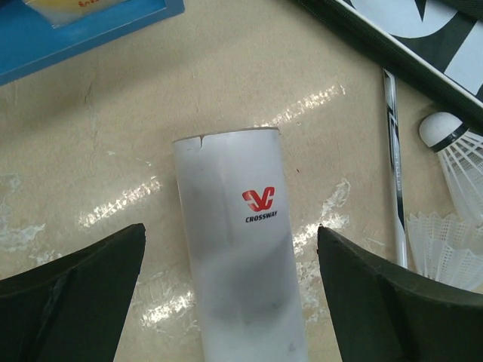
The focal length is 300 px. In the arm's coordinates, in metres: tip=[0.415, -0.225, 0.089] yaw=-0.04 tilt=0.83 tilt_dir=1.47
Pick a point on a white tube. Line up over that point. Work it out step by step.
White tube: at (234, 188)
Going straight down, the gripper lands at: (229, 230)
Error right in the picture ≈ 0.002 m
Error up in the picture ≈ 0.022 m
Picture right, in the arm's axes = (cos(yaw), sin(yaw)) = (cos(-0.04), sin(-0.04)) = (0.999, -0.040)
Picture up, in the arm's axes = (-sin(yaw), cos(yaw)) = (0.040, 0.999)
Move = error right × picture right + error up × picture up = 0.002 × (0.999, -0.040) + 0.022 × (0.040, 0.999) = (0.003, 0.022) m
New position = tip + move = (0.415, -0.225) + (0.003, 0.022) = (0.418, -0.203) m
Length of the move = √(0.003² + 0.022²) = 0.022 m
Lined up to begin with (within 0.02 m)? 0.022 ≥ 0.02, so no
